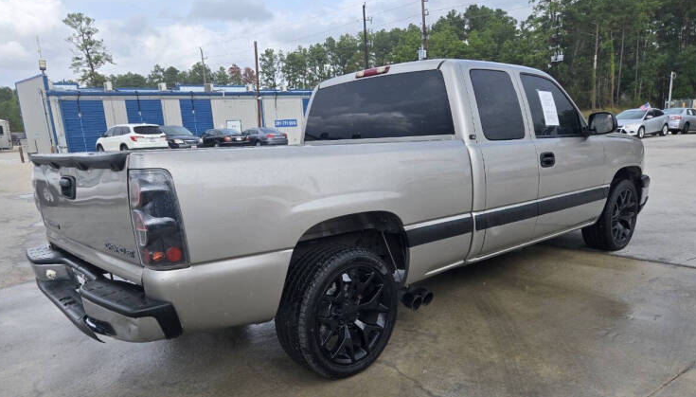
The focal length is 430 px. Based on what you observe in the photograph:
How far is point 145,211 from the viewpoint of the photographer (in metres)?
1.83

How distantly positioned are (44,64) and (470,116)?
36.7 meters

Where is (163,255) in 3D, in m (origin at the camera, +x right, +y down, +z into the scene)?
(-0.80, 0.24, 1.85)

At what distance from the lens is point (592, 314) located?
3.21 metres

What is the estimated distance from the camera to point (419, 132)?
318 centimetres

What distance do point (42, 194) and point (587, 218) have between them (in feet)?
14.7

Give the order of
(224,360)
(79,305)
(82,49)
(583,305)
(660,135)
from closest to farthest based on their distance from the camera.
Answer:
(79,305) < (224,360) < (583,305) < (660,135) < (82,49)

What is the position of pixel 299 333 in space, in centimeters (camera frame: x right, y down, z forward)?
(-25, 70, 222)

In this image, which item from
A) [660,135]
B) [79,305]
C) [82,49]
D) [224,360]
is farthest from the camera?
[82,49]

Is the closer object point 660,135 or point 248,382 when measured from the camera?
point 248,382

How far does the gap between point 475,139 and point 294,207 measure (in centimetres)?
153

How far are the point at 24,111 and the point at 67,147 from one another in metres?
6.60

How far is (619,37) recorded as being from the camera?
2435 inches

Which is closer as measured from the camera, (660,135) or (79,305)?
(79,305)

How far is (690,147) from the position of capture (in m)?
15.7

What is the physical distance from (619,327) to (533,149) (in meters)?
1.39

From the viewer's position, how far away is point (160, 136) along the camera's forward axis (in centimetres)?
2153

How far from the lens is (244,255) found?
200 cm

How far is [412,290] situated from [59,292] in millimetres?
2138

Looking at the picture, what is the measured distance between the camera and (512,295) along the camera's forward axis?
11.9ft

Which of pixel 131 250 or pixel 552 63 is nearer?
pixel 131 250

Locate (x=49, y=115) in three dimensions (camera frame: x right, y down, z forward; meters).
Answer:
(-21.25, -5.94, 30.21)

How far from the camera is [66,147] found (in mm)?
29175
